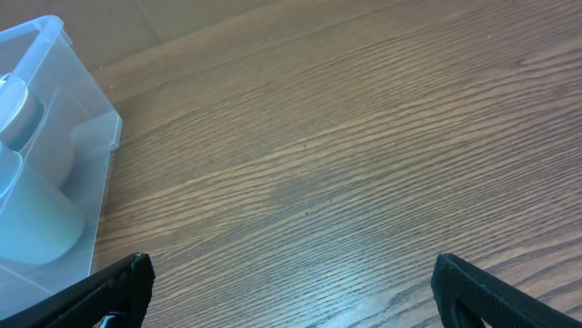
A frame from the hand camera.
In this photo, of the spot at pixel x=472, y=25 and the spot at pixel x=521, y=160, the more distant one is the spot at pixel x=472, y=25.
In this photo, of the spot at pixel x=102, y=194 and the spot at pixel x=392, y=295, the more distant one is the spot at pixel x=102, y=194.
In this photo, of the spot at pixel x=202, y=78 and the spot at pixel x=95, y=56, the more distant one is the spot at pixel x=95, y=56.
From where the picture was taken, the spot at pixel x=128, y=224 is about 28.3 cm away.
The Euclidean distance from the spot at pixel x=472, y=25 to the spot at pixel x=102, y=194 measures 47.2 cm.
